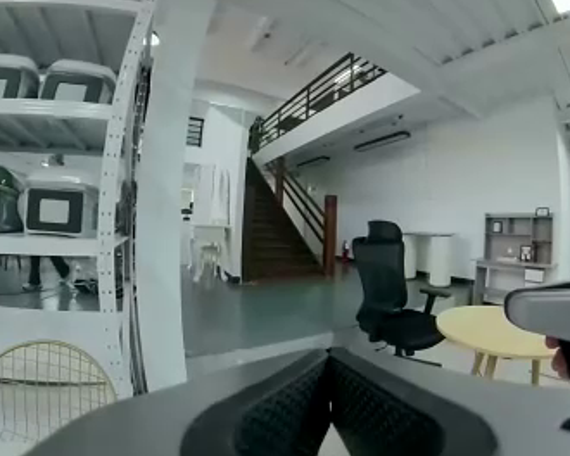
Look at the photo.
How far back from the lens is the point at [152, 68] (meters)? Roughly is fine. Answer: 1.2
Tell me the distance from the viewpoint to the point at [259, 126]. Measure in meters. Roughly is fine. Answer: 7.7
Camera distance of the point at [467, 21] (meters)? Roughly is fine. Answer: 1.5
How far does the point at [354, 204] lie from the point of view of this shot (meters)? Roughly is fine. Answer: 5.3
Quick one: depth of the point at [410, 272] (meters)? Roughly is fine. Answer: 3.7
